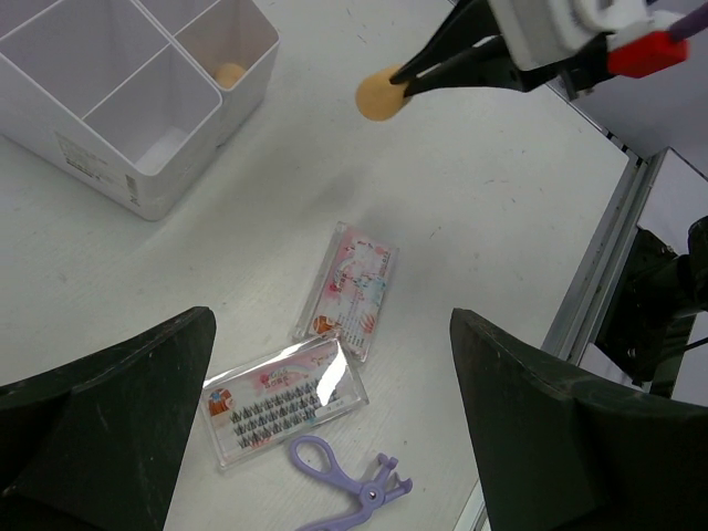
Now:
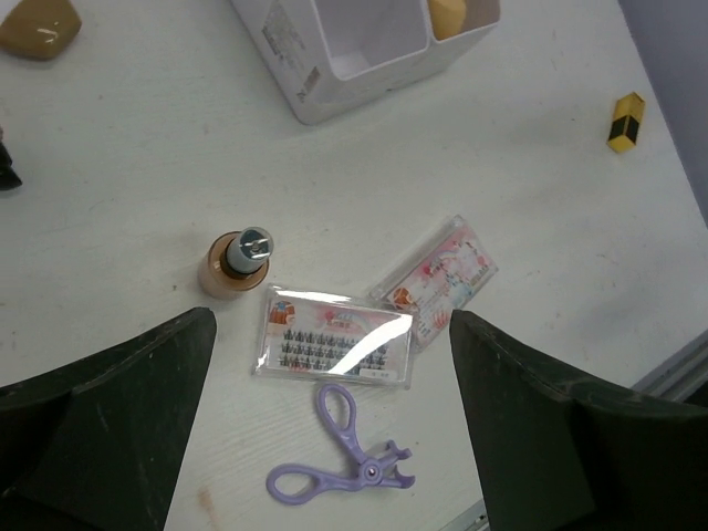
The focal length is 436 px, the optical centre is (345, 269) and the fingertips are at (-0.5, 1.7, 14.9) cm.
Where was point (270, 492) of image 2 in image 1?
out of view
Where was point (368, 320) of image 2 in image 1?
[302, 362]
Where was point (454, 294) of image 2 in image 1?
[369, 294]
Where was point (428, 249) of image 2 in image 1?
[326, 267]
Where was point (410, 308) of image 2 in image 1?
[335, 329]
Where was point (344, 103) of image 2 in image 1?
[177, 187]
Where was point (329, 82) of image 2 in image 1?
[146, 181]
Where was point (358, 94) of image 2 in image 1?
[185, 171]
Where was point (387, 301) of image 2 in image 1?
[311, 336]
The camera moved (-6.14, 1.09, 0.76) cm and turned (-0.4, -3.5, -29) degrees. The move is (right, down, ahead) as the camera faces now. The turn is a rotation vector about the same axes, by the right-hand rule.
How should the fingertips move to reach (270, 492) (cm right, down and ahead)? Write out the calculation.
Match in image 1: out of view, so can't triangulate
Depth by eye ≈ 28.9 cm
Right of the camera = (x - centre x) × depth / focal length = (270 - 345) × 28.9 / 436 = -5.0 cm
Down from the camera = (y - centre y) × depth / focal length = (492 - 269) × 28.9 / 436 = 14.8 cm
From the fingertips = (right, down, depth) - fingertips = (-5.0, 14.8, 28.9) - (-0.5, 1.7, 14.9) = (-4.5, 13.1, 14.0) cm
Would the fingertips close on that exact spot? no
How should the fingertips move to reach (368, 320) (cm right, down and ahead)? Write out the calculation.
Match in image 1: (302, 362)
Lens distortion: small
With the camera's turn undone = (302, 362) rotated by (0.4, 3.5, 29) degrees = (289, 333)
Parallax in x = 289 - 368 = -79 px
Pixels from centre = 289 - 345 = -56 px
Depth = (focal length × move right - pixels from centre × move ahead) / parallax = (436 × (-6.14) - (-56) × 0.76) / (-79) = (-2677.04 - (-42.56)) / (-79) = -2634.48 / (-79) = 33.3 cm
Right of the camera = (x - centre x) × depth / focal length = (368 - 345) × 33.3 / 436 = 1.8 cm
Down from the camera = (y - centre y) × depth / focal length = (320 - 269) × 33.3 / 436 = 3.9 cm
From the fingertips = (right, down, depth) - fingertips = (1.8, 3.9, 33.3) - (-0.5, 1.7, 14.9) = (2.3, 2.2, 18.4) cm
Would the fingertips close on that exact spot? no
